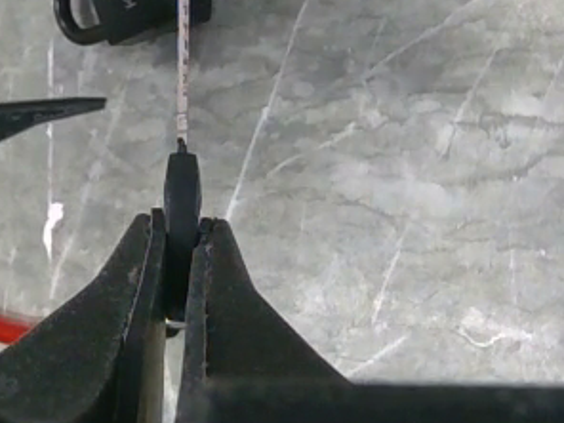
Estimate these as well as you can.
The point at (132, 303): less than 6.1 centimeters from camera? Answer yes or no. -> no
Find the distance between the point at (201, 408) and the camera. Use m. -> 0.034 meters
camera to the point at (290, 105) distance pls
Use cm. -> 33.2 centimeters
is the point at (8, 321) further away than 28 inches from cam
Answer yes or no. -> no
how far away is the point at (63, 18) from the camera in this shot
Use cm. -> 37.8 centimeters
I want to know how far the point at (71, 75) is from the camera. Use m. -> 0.402 meters
